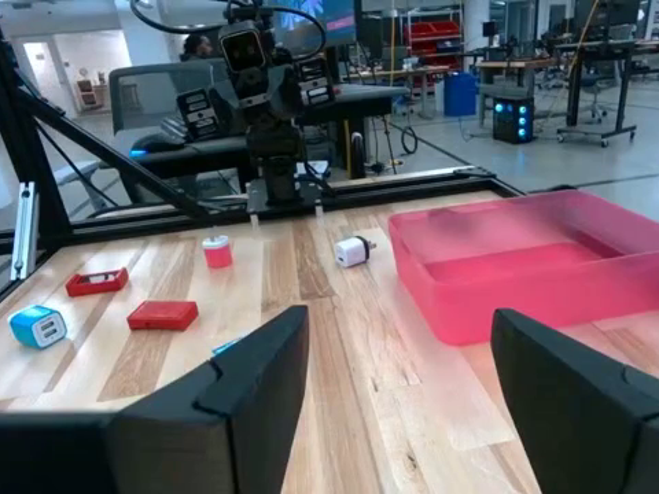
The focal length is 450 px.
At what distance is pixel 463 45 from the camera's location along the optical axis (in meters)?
4.92

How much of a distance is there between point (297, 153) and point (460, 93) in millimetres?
5133

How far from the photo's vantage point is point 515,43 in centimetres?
472.1

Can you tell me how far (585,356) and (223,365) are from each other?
63mm

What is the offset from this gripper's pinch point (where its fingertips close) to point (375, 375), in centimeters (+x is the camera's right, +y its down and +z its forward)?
(2.1, 8.9, 26.3)

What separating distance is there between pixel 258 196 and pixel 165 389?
729 mm

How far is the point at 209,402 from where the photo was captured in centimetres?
6.2

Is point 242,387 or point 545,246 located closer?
point 242,387

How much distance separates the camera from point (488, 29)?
4804mm

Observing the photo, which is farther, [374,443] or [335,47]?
[335,47]

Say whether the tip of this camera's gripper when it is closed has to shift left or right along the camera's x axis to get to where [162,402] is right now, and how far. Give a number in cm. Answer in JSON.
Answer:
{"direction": "left", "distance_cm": 4.1}

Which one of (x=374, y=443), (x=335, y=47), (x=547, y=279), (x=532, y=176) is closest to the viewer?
(x=374, y=443)

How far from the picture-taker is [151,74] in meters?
2.06

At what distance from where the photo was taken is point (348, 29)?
100.3 cm

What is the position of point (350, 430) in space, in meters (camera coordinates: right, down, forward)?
(0.016, 0.133, 0.320)

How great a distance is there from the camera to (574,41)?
13.763 ft

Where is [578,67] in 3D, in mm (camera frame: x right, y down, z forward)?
(2530, -1820, 4322)

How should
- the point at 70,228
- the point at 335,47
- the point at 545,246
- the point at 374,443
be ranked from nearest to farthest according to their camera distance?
the point at 374,443
the point at 545,246
the point at 70,228
the point at 335,47

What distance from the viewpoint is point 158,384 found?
391 mm

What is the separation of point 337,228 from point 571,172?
376.6 centimetres

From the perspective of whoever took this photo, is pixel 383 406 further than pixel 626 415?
Yes

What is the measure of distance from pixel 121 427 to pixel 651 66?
655.8cm

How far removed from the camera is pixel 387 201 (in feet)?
2.57

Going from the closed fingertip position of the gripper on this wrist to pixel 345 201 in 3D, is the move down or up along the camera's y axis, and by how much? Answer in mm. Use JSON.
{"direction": "up", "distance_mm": 99}

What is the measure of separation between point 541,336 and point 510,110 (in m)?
5.37

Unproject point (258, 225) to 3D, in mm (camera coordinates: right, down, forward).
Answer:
(-114, -35, 735)

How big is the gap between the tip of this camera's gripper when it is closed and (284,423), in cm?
3.8
